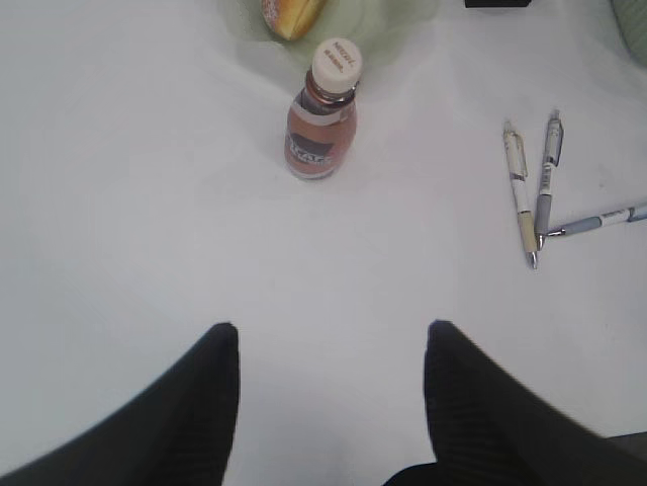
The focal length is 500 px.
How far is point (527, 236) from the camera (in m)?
0.476
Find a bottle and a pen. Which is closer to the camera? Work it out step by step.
Bottle: at (321, 116), depth: about 36.1 cm
Pen: at (513, 141), depth: about 50.2 cm
Comparison: 36.1 < 50.2
Answer: bottle
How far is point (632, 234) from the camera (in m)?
0.497
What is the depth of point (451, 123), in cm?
50.3
